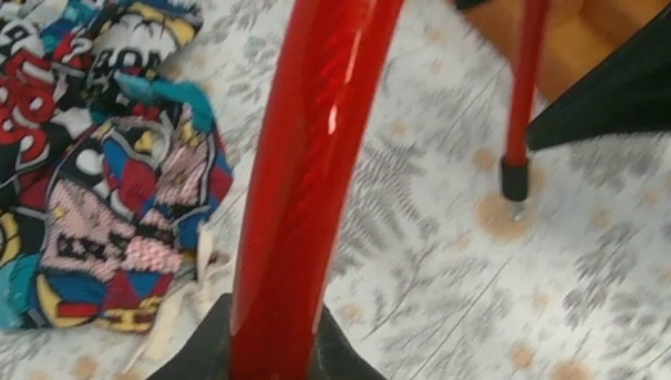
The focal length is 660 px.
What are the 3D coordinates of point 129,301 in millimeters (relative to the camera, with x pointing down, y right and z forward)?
(85, -158, 487)

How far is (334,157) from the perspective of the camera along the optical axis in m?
0.076

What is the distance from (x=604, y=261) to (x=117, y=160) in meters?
0.389

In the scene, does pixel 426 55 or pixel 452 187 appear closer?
pixel 452 187

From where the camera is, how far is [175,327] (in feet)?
1.674

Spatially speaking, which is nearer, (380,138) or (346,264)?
(346,264)

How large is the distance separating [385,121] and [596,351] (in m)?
0.259

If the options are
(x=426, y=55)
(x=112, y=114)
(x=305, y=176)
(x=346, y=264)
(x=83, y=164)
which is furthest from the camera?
(x=426, y=55)

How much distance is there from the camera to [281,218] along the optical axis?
0.078 meters

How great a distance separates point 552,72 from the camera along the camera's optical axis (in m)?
0.593

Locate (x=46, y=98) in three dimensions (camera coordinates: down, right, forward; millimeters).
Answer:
(-82, -259, 573)

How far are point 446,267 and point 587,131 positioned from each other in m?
0.292

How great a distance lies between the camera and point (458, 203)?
1.857 ft

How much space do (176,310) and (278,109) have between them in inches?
18.24

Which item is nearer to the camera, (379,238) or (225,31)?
(379,238)

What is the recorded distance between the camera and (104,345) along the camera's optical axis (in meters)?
0.504

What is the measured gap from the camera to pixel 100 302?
0.484 m

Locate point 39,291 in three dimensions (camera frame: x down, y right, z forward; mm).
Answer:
(76, -221, 470)

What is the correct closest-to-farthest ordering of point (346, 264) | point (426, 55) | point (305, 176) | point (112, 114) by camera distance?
point (305, 176)
point (346, 264)
point (112, 114)
point (426, 55)

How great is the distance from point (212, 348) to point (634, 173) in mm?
547

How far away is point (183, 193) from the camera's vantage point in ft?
1.756

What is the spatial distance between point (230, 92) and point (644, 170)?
37.2 centimetres

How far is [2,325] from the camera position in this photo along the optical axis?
1.614 feet
